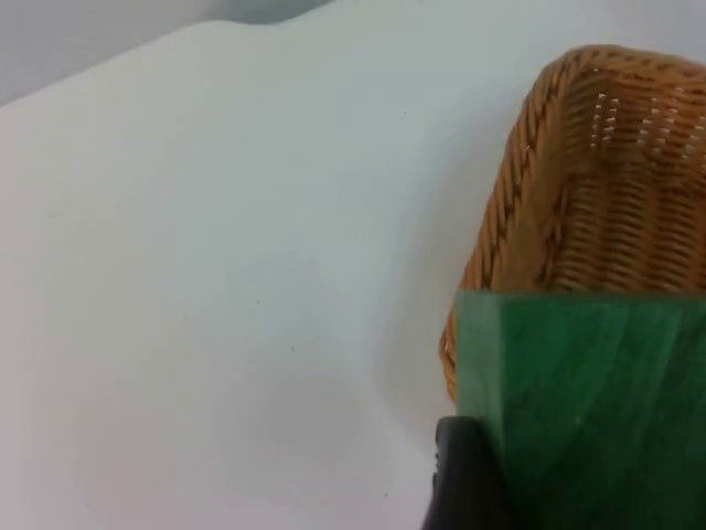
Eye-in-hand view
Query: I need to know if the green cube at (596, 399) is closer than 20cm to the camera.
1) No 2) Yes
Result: 2
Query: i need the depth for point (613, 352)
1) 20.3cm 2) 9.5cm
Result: 2
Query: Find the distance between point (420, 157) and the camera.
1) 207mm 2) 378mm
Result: 2
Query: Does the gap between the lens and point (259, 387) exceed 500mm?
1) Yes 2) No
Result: 2
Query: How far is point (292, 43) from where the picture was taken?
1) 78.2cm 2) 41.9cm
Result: 2
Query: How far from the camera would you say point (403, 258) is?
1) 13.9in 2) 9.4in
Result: 1
